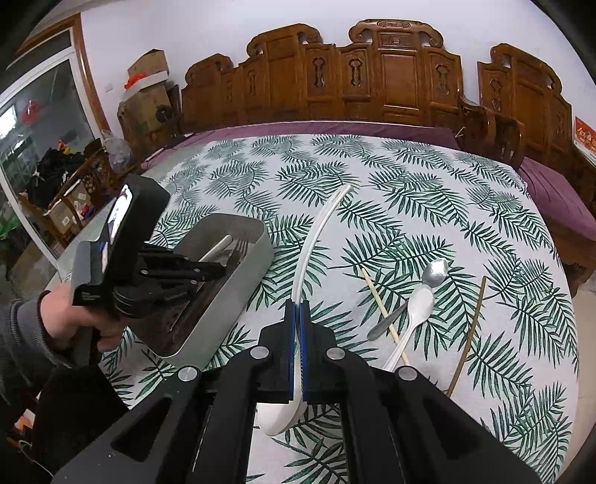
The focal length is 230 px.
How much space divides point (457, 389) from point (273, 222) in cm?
35.1

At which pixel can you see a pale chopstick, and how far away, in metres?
[376,294], 0.248 metres

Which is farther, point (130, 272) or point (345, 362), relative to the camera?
point (130, 272)

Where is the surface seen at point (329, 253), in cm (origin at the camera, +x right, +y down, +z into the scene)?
(4.4, 0.3, 30.9)

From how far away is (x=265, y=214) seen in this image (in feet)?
1.308

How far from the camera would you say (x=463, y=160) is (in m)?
0.450

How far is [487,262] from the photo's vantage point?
0.797 ft

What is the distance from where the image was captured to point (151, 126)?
1.446m

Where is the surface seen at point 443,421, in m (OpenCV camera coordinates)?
(0.044, 0.051, 0.044)

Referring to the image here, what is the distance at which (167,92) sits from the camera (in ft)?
4.989

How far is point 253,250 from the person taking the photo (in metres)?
0.264

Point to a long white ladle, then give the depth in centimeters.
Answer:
(317, 229), 13.3 centimeters

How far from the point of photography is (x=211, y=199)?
0.478 m

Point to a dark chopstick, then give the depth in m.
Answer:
[469,335], 0.187 m

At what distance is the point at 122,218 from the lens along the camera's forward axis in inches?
5.18

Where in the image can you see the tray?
(257,242)

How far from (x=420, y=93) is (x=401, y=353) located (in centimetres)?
126.1

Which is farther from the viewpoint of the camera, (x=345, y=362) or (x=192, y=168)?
(x=192, y=168)

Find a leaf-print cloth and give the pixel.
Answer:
(373, 179)

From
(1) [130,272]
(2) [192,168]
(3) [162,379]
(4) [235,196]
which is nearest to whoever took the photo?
(1) [130,272]

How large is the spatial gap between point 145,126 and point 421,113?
2037mm

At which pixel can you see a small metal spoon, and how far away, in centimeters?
(434, 272), 23.7 centimeters

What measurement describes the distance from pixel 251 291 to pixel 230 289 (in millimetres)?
42
